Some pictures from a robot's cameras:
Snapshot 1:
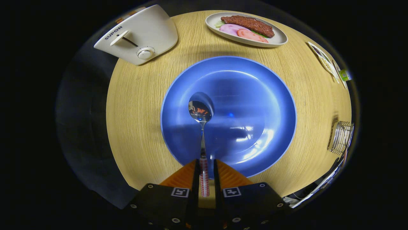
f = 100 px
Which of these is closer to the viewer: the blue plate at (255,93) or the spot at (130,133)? The blue plate at (255,93).
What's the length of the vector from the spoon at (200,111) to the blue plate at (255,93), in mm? Approx. 93 mm.
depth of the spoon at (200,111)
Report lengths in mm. Approx. 148 mm.
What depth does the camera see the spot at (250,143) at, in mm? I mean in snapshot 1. Approx. 156 mm.
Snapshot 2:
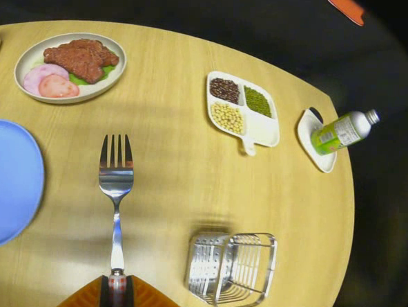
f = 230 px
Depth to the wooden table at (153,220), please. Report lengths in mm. Approx. 291 mm.
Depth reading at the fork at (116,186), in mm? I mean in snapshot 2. Approx. 159 mm.
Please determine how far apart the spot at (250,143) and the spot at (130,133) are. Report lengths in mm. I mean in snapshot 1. Approx. 261 mm.
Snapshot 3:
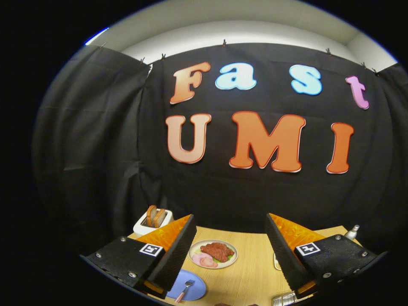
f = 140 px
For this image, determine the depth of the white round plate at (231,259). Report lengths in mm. Approx. 374 mm.
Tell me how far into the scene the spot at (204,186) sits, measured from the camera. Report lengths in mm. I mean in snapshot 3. Approx. 780 mm.
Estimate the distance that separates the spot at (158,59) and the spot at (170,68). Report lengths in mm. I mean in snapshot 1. Approx. 55 mm.
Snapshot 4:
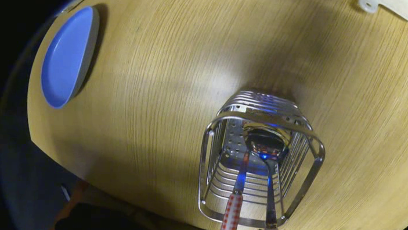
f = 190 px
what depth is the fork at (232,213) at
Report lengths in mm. Approx. 120 mm.
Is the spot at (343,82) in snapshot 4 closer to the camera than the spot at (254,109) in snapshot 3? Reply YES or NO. YES.
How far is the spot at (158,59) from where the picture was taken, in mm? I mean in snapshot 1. Approx. 183 mm.
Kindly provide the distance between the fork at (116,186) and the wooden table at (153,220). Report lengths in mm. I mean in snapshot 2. Approx. 153 mm.
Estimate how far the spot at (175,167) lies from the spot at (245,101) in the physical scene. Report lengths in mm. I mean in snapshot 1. Approx. 198 mm.
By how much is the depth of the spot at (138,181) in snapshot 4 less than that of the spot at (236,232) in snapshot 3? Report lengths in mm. 283 mm.
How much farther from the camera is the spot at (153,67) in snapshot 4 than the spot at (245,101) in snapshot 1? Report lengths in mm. 65 mm.
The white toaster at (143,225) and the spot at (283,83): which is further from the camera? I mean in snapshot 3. The spot at (283,83).
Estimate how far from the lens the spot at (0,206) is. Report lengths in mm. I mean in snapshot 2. Approx. 202 mm.
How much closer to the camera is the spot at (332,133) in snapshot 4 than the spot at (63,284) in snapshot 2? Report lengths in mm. 27 mm.
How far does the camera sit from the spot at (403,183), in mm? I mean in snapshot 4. Approx. 153 mm.
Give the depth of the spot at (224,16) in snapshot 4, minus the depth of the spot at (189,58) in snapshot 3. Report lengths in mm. -595 mm.
